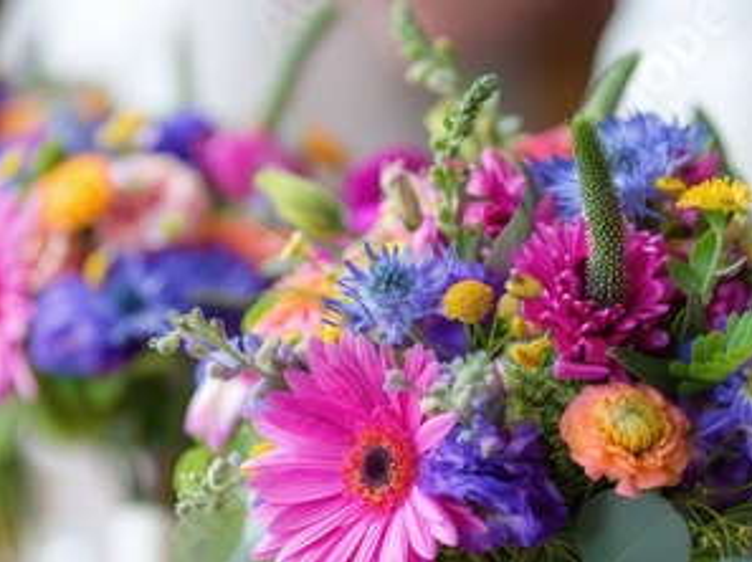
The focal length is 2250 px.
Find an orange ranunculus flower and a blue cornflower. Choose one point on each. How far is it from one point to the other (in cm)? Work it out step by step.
Orange ranunculus flower: pixel (626, 436), depth ≈ 74.8 cm
Blue cornflower: pixel (629, 163), depth ≈ 81.3 cm
Offset across the image ≈ 9.9 cm
Depth offset = 81.3 − 74.8 = 6.5 cm
Total distance = √(offset across the image² + depth offset²) = √(9.9² + 6.5²) = 11.8 cm
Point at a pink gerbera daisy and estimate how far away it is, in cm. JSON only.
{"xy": [353, 477], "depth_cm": 76.9}
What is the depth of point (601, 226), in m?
0.754
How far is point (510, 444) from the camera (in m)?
0.757
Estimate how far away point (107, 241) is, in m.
1.101
